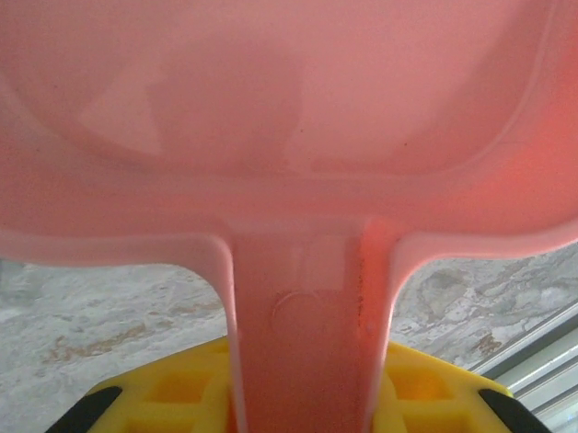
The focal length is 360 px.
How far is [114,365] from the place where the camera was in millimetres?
227

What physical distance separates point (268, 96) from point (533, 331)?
25.3 centimetres

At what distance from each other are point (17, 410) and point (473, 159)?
1.009 ft

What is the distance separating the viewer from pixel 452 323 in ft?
0.745

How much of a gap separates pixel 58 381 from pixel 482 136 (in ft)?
0.893

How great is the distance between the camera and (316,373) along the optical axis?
6.1 cm

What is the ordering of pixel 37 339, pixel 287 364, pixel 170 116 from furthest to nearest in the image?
pixel 37 339
pixel 170 116
pixel 287 364

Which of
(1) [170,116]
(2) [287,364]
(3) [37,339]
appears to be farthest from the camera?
(3) [37,339]

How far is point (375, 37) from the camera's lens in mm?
79

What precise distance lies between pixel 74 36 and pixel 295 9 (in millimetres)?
47

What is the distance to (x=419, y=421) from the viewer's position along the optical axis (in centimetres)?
5.8

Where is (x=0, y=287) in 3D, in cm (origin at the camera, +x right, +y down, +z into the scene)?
(-15.7, 3.9, 19.6)

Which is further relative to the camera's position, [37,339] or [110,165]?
[37,339]

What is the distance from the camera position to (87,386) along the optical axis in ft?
0.768

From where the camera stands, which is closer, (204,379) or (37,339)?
(204,379)

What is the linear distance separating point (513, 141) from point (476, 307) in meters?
0.172

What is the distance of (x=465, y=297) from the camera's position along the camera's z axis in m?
0.218

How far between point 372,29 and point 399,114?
0.064 feet

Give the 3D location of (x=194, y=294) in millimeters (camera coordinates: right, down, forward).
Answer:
(-54, 44, 205)

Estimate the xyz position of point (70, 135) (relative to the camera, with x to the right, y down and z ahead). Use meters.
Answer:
(-0.049, -0.018, 0.081)

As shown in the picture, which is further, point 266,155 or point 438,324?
point 438,324

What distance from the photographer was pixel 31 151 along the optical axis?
0.248 feet

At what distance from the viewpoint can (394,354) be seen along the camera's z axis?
0.074 meters
